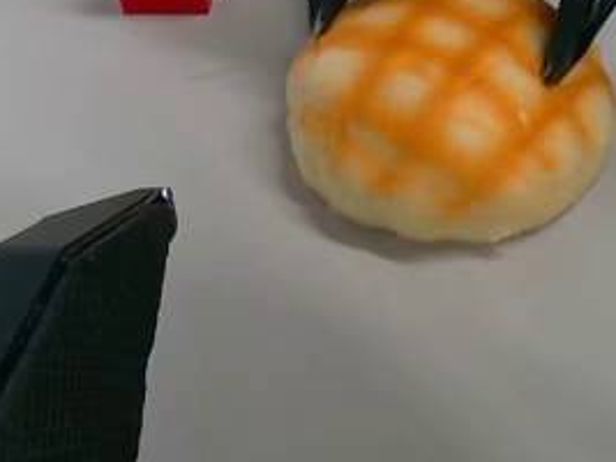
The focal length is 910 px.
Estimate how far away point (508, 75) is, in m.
0.236
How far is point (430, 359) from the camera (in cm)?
22.2
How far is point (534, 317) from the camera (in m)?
0.231
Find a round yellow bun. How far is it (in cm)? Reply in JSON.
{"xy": [430, 132], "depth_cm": 22.7}
